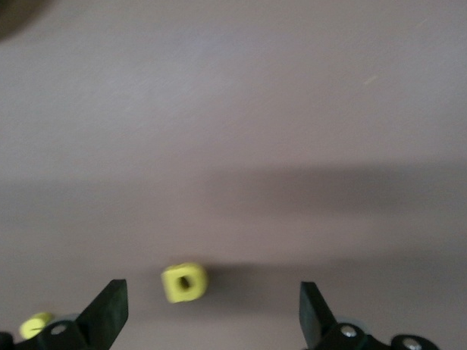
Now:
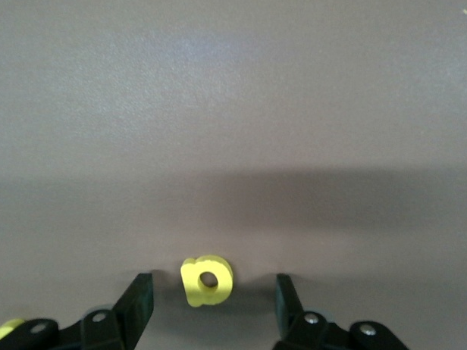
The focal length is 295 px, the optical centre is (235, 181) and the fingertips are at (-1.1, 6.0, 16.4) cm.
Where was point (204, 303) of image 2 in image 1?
[183, 300]
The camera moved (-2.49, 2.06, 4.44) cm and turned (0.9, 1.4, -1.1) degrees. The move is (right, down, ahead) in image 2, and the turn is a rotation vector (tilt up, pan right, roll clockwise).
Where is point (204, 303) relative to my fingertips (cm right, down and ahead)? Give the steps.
Same point in image 1: (183, 300)
Lens distortion: small
Corrected for the turn = (183, 300) rotated by (-0.9, -1.4, 1.1) degrees = (173, 305)
Parallax in x = 173 - 204 = -31 px
Pixels from centre = 173 - 235 = -62 px
Depth = (focal length × move right - pixels from centre × move ahead) / parallax = (295 × (-2.49) - (-62) × 4.44) / (-31) = (-734.55 - (-275.28)) / (-31) = -459.27 / (-31) = 14.8 cm
Right of the camera = (x - centre x) × depth / focal length = (204 - 235) × 14.8 / 295 = -1.6 cm
Down from the camera = (y - centre y) × depth / focal length = (303 - 181) × 14.8 / 295 = 6.1 cm
Offset = (right, down, depth) - fingertips = (-1.6, 6.1, 14.8) - (-1.1, 6.0, 16.4) = (-0.5, 0.1, -1.6) cm
Would the fingertips close on that exact spot? yes
